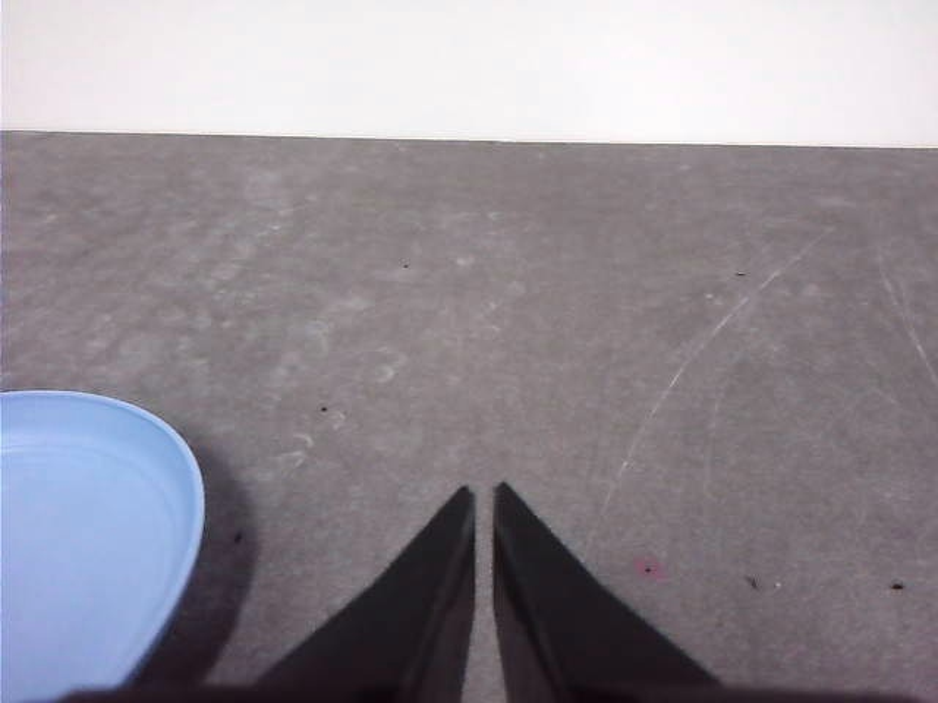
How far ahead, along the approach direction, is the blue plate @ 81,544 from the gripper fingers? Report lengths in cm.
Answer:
11.1
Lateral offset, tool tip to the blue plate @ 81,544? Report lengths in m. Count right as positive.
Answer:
-0.157
